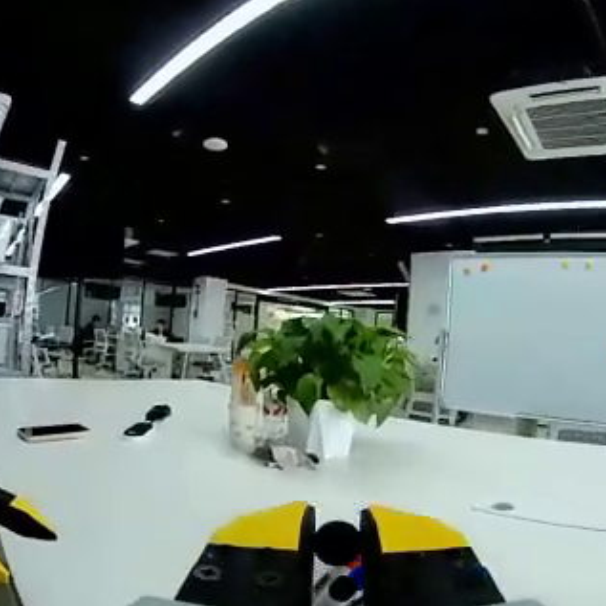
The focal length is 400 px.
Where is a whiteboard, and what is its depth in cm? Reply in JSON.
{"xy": [536, 322], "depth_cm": 128.5}
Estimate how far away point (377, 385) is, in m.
0.79
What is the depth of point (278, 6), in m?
1.57
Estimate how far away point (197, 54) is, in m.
1.94
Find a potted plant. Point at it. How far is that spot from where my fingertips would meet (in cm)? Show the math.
Where the fingertips would meet: pixel (355, 489), depth ≈ 12.8 cm
Potted plant: pixel (341, 369), depth ≈ 75.6 cm
Ahead = object depth − fingertip depth = 75.6 − 12.8 = 62.8 cm
Right of the fingertips ≈ 2.5 cm
Down from the fingertips ≈ 2.9 cm
Distance = √(ahead² + right² + down²) = √(62.8² + 2.5² + 2.9²) = 62.9 cm
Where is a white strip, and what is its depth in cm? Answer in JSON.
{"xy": [268, 239], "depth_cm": 541.3}
